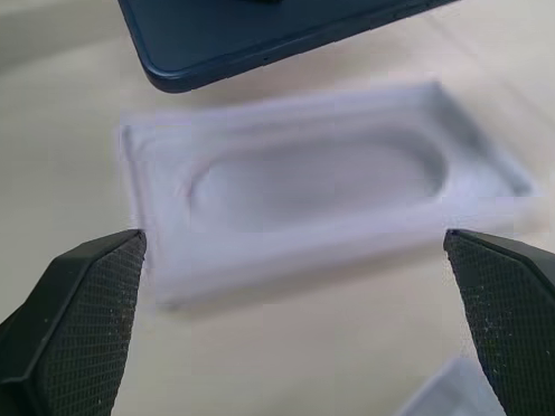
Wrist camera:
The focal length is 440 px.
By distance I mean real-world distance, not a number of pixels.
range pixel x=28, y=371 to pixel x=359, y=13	15.1 centimetres
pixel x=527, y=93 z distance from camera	29.0 centimetres
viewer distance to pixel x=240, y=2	16.4 centimetres
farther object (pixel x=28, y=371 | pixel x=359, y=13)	pixel x=359, y=13
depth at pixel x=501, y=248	8.3 centimetres
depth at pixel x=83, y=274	6.9 centimetres
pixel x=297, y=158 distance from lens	23.2 centimetres
